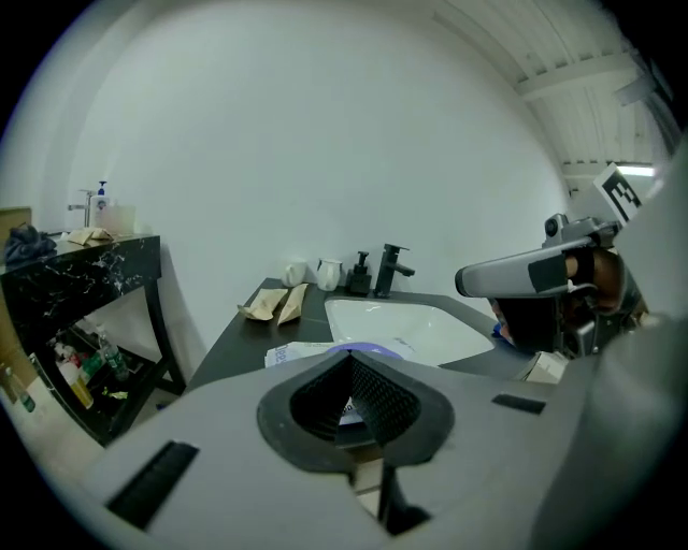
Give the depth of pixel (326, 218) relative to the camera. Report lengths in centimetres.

49.8 cm.

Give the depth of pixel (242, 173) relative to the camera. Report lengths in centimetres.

40.2 cm.

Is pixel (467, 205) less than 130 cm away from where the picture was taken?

Yep.

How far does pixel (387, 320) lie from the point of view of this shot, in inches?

18.2 in.

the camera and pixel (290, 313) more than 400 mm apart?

Nope.

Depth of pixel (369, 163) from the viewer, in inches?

18.7 in.

